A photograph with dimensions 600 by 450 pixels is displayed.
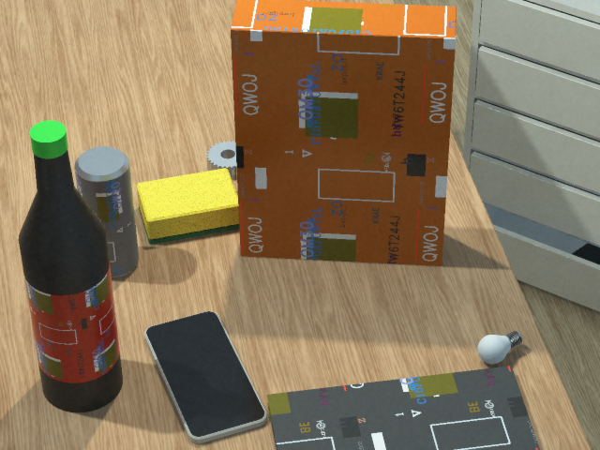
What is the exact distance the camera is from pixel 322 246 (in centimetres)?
169.5

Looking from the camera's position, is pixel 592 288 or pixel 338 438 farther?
pixel 592 288

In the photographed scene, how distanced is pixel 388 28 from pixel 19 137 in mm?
526

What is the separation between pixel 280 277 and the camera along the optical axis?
169.0 cm

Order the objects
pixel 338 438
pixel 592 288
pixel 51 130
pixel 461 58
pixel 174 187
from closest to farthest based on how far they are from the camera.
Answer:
1. pixel 51 130
2. pixel 338 438
3. pixel 174 187
4. pixel 592 288
5. pixel 461 58

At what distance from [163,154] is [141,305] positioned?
0.239m

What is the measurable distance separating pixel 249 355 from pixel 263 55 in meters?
0.289

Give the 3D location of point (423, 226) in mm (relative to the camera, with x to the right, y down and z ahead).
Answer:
(123, 1, 1666)

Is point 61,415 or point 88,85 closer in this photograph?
point 61,415

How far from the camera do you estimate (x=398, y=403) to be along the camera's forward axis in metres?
1.543

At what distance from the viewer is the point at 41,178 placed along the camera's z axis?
4.599ft

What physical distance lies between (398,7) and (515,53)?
4.245ft

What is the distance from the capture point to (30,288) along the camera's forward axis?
57.85 inches

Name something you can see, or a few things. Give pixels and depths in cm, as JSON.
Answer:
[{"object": "box", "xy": [342, 128], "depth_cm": 159.4}, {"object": "bottle", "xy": [68, 283], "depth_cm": 144.8}]

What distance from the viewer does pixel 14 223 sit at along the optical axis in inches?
69.18

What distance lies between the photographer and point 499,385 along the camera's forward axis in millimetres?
1559

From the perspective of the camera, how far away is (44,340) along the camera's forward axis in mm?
1503

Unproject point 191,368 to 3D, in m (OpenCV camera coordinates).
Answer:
(-0.102, 0.136, 1.584)
